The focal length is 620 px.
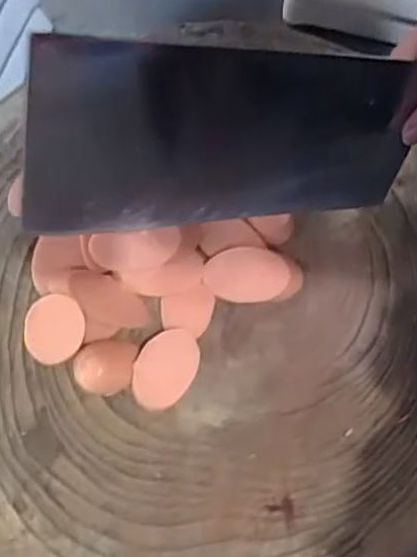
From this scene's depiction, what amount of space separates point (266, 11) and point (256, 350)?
0.36 meters

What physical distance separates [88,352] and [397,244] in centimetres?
21.2

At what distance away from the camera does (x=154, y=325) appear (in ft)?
1.32

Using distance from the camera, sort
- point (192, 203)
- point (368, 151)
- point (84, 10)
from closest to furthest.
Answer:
point (192, 203), point (368, 151), point (84, 10)

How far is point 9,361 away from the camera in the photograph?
16.13 inches

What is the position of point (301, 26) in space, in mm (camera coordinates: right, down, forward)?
(86, -227, 567)

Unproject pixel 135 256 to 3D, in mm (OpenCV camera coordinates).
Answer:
(-43, -13, 380)

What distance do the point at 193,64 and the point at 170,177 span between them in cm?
5.8

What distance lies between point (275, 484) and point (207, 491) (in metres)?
0.04

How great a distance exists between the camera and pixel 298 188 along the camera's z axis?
35.9 centimetres

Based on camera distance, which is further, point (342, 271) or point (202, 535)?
point (342, 271)

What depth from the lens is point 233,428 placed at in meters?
0.38

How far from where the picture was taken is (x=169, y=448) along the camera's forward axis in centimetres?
38.0

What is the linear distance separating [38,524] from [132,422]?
8.0 centimetres

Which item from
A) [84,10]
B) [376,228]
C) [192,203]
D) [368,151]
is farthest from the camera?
[84,10]

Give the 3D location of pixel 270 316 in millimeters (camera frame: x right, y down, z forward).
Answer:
(41, 25, 398)

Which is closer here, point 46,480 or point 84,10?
point 46,480

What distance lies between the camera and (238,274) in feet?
1.29

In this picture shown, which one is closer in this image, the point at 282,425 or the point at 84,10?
the point at 282,425

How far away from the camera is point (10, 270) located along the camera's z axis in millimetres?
420

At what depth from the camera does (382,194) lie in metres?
0.40

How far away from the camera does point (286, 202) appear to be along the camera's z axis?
1.192ft

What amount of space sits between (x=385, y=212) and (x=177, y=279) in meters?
0.15
